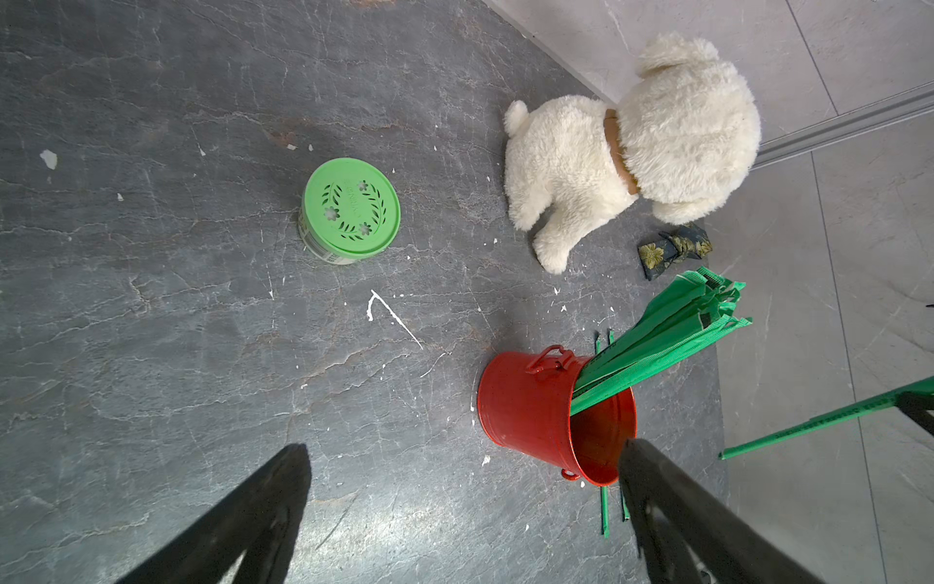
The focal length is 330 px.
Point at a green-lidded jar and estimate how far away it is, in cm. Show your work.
Pixel: (348, 217)
Edges: (301, 210), (400, 210)
Apparent size = 400 - 301 = 99 px
Real size: about 6.8 cm
Distance from the camera = focal length * real size / apparent size = 330 * 6.8 / 99 = 22.7 cm
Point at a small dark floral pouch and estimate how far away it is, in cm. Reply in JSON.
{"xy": [682, 244], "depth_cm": 57.6}
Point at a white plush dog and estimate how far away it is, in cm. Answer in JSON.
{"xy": [676, 147], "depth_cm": 28.0}
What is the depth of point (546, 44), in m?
0.484
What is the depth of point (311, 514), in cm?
23.6
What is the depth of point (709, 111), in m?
0.261
